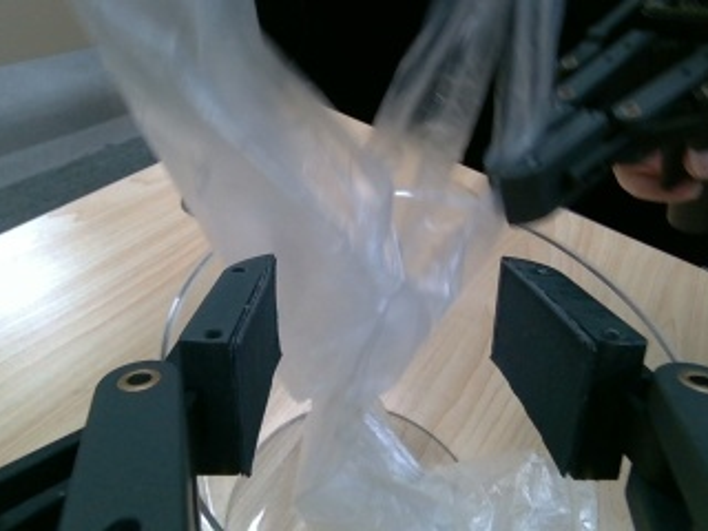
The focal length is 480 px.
By how much does the camera's distance to the spot at (162, 264) exceed its distance to the spot at (494, 403)?

Roughly 5.2cm

By how much does the camera's distance to the spot at (105, 102) exceed its distance to the spot at (27, 423)?

Roughly 159.5cm

By how much does the camera's distance to the spot at (167, 315) exceed its distance to the spot at (565, 366)?

Roughly 26.4cm

How far apart, point to point, are the spot at (215, 361) and the spot at (494, 403)?

Roughly 29.0cm

Is the spot at (215, 361) less than 3cm from the camera?

No

